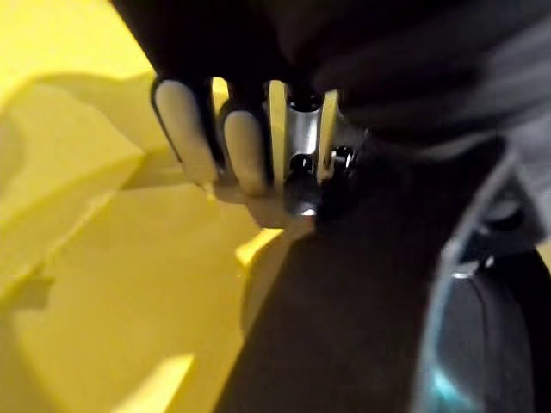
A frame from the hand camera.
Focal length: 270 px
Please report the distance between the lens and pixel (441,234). ~6.5 centimeters
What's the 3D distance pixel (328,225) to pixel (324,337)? ~3.9 centimeters
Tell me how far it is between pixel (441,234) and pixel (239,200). ~7.5 centimeters
